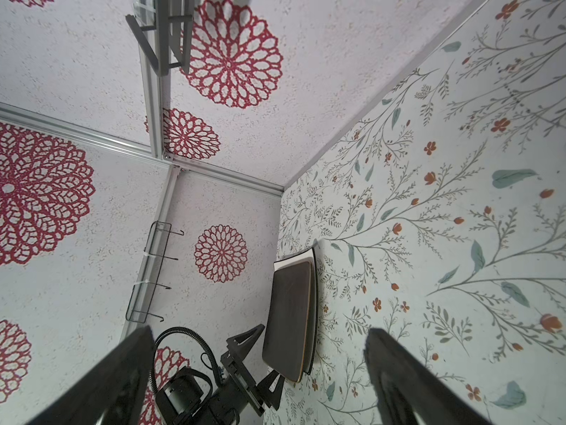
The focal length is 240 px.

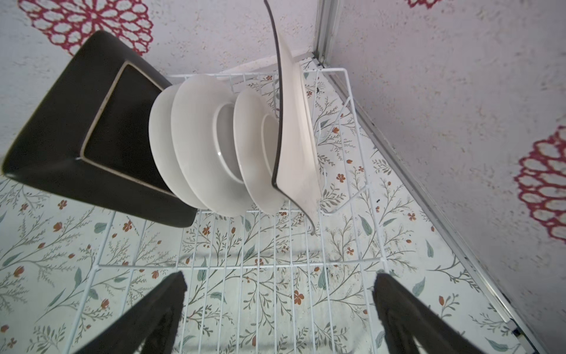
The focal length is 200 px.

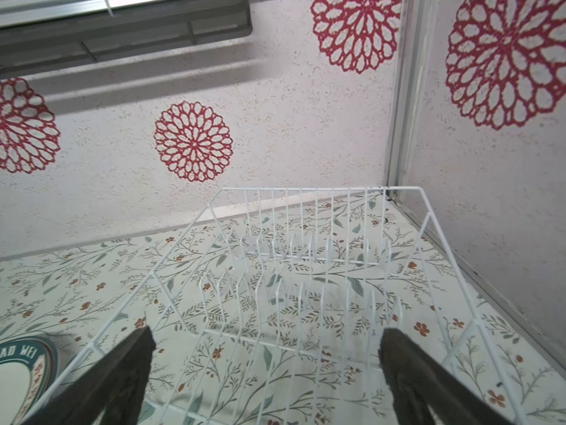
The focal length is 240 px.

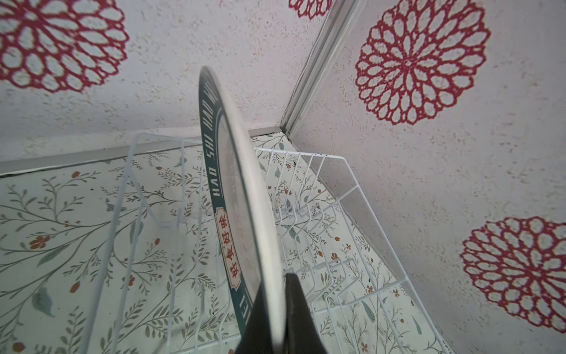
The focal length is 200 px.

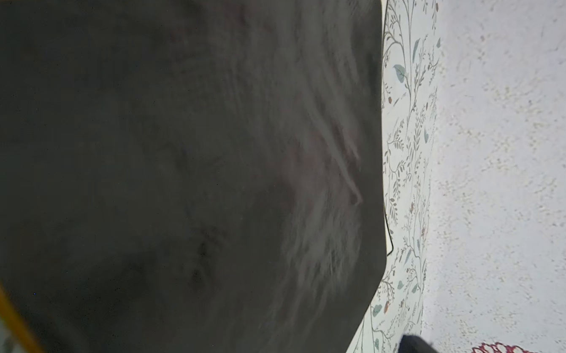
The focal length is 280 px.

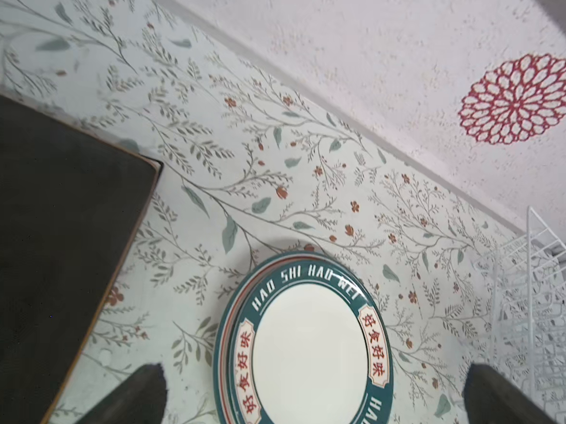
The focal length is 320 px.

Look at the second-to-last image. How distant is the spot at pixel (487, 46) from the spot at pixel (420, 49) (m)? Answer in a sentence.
My estimate is 0.13m.

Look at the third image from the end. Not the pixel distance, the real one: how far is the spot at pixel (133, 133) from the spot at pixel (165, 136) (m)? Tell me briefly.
Straight line: 0.06m.

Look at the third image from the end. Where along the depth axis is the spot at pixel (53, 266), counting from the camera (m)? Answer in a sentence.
Its depth is about 0.22m.

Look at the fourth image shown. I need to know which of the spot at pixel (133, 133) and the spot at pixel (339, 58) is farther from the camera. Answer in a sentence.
The farther one is the spot at pixel (339, 58).

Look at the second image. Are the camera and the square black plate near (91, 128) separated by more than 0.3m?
nope

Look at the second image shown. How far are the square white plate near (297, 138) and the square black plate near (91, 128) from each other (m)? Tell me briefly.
About 0.21m.

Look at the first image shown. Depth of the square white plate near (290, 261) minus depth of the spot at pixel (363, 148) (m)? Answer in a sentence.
The square white plate near (290, 261) is farther by 0.14m.

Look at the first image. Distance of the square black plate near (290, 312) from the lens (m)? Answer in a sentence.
It's about 0.53m away.

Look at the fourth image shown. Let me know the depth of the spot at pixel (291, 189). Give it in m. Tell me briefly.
Depth: 0.44m.

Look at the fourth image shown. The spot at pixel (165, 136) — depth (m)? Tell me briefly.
Maybe 0.37m.

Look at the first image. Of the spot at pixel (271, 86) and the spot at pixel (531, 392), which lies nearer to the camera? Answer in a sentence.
The spot at pixel (531, 392) is closest.

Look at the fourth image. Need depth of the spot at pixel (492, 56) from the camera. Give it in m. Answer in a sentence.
It's about 0.29m away.

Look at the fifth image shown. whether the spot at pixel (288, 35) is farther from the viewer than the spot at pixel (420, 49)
nope

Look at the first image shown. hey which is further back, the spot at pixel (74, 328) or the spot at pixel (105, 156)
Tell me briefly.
Looks like the spot at pixel (105, 156).

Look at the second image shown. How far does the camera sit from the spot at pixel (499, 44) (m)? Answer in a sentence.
That's 0.24m.

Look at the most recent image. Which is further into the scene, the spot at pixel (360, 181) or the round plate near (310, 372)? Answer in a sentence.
The spot at pixel (360, 181) is further away.

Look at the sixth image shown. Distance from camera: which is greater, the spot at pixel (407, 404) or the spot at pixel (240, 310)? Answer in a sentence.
The spot at pixel (407, 404) sits farther back.

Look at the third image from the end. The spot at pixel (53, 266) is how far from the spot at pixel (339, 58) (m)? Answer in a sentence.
I'd say 0.58m.

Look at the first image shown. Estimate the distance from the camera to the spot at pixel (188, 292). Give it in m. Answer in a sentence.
It's roughly 0.66m from the lens.

